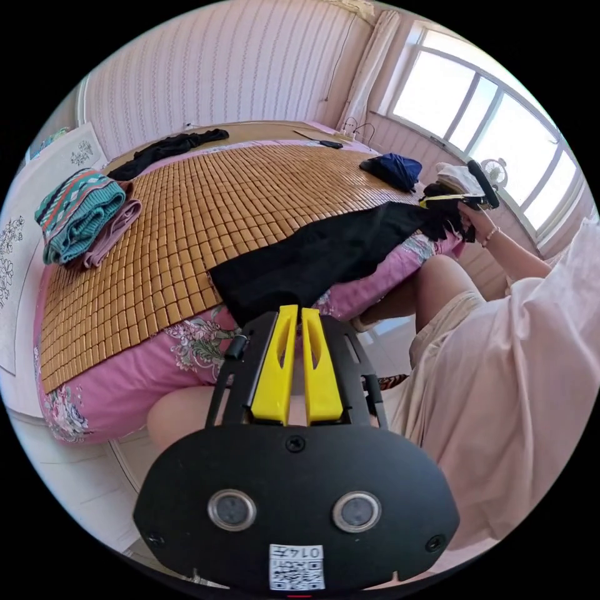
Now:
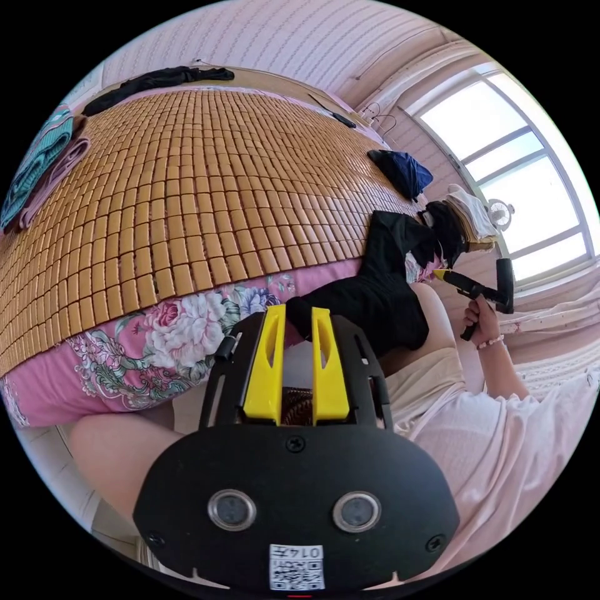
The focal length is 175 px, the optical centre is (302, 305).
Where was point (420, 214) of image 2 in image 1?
[421, 200]
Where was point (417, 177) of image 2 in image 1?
[407, 170]
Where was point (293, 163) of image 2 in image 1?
[305, 194]
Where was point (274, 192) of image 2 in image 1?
[299, 217]
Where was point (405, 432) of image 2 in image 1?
[446, 353]
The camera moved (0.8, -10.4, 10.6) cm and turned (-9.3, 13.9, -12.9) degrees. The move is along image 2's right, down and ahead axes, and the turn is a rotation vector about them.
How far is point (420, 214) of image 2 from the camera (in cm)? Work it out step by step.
Same point in image 1: (421, 200)
Lens distortion: too large to triangulate
Depth ≈ 72.4 cm
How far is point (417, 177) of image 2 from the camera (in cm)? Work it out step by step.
Same point in image 1: (407, 170)
Lens distortion: too large to triangulate
Depth ≈ 65.0 cm
